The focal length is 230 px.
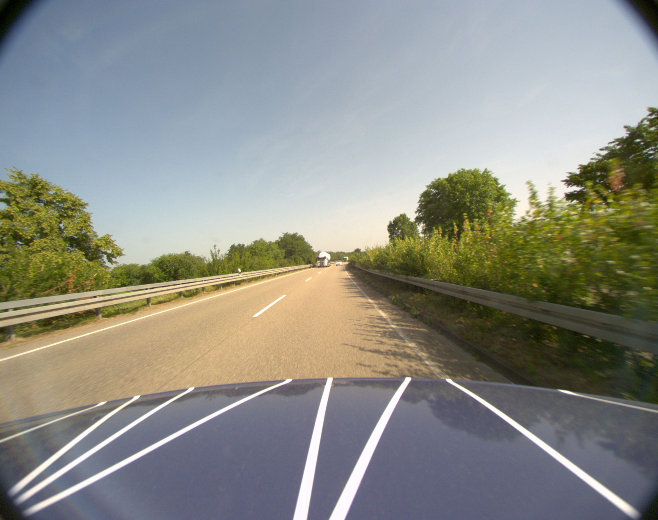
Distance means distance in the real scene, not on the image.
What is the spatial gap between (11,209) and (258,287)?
1457 centimetres

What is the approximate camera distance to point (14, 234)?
12260 millimetres

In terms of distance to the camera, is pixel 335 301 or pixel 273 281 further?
pixel 273 281

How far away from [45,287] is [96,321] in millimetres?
1851

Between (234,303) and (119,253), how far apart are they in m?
12.0

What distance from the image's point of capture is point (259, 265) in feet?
95.4

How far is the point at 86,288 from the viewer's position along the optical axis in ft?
29.2

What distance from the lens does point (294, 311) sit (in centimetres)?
787

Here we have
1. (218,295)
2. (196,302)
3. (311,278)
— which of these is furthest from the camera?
(311,278)

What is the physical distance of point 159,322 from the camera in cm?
713

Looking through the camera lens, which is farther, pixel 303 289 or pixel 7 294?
pixel 303 289

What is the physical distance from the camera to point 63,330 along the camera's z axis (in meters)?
6.69

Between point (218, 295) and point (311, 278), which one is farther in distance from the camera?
point (311, 278)

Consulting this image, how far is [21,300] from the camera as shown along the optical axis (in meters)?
6.94

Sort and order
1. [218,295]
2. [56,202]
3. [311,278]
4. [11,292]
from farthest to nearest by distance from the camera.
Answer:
[311,278]
[56,202]
[218,295]
[11,292]

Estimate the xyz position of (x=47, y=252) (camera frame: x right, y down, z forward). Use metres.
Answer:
(-15.22, -0.54, 12.41)

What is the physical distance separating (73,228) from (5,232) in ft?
7.70

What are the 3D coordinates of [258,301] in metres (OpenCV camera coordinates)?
(-3.10, 1.70, 9.99)

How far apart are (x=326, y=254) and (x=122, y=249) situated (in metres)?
46.5

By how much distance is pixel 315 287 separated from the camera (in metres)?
14.9

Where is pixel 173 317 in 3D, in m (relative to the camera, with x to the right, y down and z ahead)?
(-5.21, 1.82, 7.65)

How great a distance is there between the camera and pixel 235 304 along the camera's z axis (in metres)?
9.68

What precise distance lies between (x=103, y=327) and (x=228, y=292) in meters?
7.16
